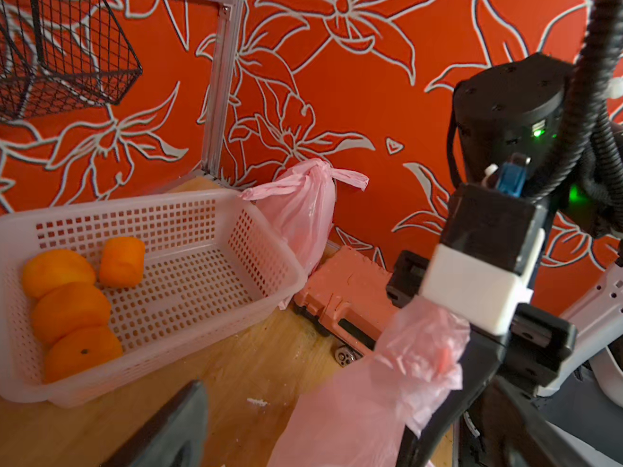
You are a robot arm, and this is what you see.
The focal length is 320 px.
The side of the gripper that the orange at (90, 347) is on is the left.
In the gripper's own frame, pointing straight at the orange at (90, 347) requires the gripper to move down.
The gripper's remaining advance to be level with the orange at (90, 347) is 204 millimeters.
